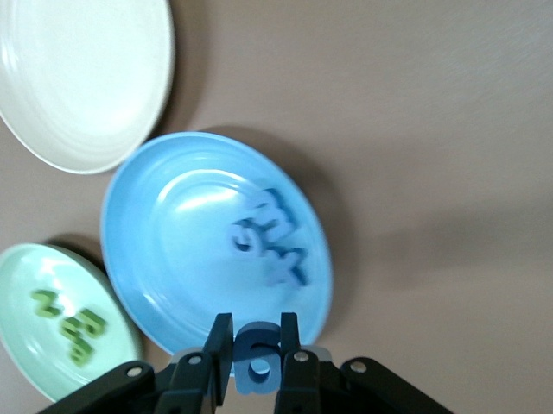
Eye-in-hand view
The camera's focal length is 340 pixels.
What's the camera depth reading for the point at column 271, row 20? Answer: 21.6 cm
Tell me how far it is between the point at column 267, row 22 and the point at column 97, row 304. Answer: 30.8 cm
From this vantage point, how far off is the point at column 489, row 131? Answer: 19.1 cm
